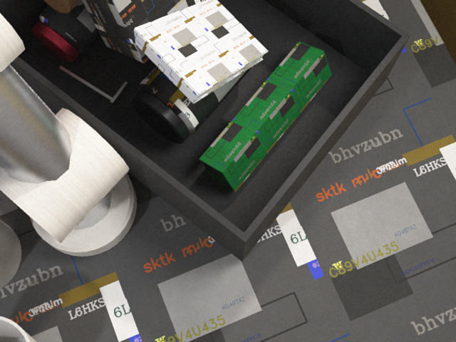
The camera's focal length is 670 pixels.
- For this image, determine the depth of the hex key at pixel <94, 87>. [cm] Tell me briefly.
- Roughly 84.8 cm.
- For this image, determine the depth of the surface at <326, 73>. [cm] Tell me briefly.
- Roughly 83.4 cm.
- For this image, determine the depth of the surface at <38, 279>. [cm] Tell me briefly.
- Roughly 78.7 cm.
